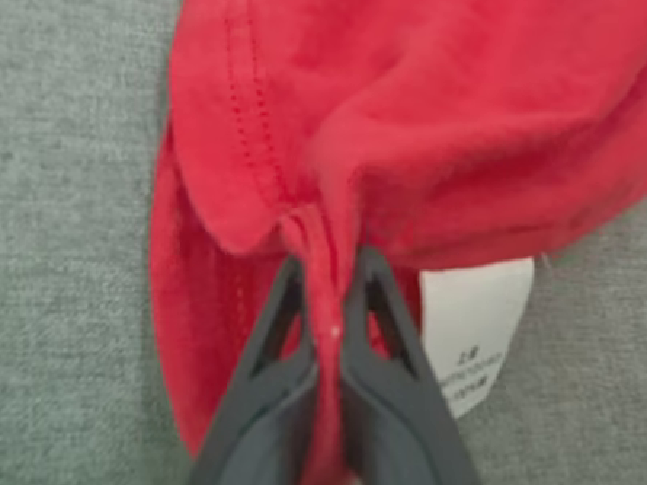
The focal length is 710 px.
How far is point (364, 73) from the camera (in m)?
0.148
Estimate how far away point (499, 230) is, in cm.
13.5
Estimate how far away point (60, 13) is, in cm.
14.2
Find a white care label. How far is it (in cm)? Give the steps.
Position in the image: (473, 338)
Endpoints: (476, 268), (480, 402)
Span in the image = sqrt((480 - 476)**2 + (402 - 268)**2) = 134 px
Physical span ~ 2.5 cm
Distance = focal length * physical span / span in the image = 710 * 2.5 / 134 = 13.2 cm
